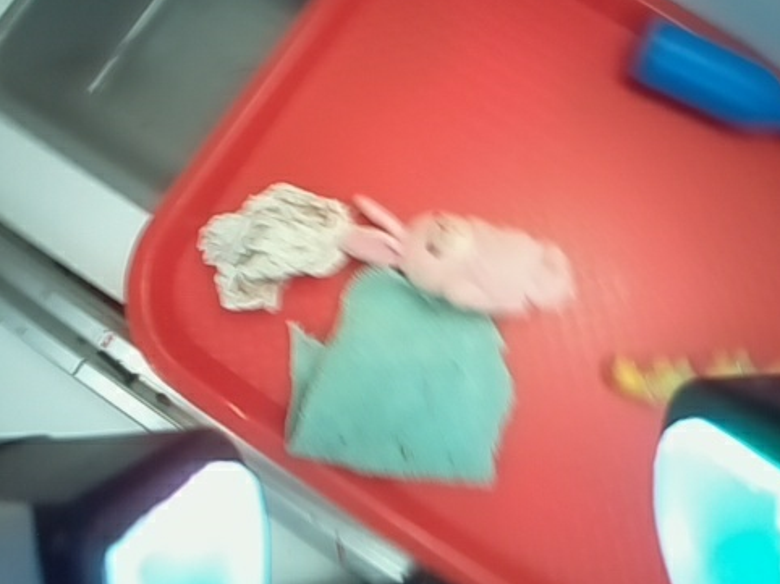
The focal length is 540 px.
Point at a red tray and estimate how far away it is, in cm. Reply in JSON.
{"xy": [450, 76], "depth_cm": 28.4}
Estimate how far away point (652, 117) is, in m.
0.287
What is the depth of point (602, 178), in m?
0.279
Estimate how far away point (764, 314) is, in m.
0.271
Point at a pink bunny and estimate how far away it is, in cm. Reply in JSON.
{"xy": [486, 269], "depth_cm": 23.3}
